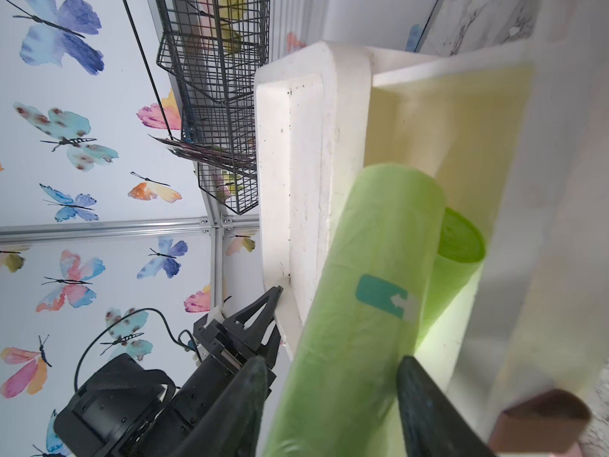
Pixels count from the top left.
At what distance from the camera does the spot at pixel [140, 113] appear (cm)?
About 49.4 cm from the camera.
What's the distance from my viewpoint to the spot at pixel [113, 127] (cm)?
Around 51.0 cm.
depth check: the spot at pixel [97, 125] beyond the spot at pixel [471, 433]? (yes/no)
yes
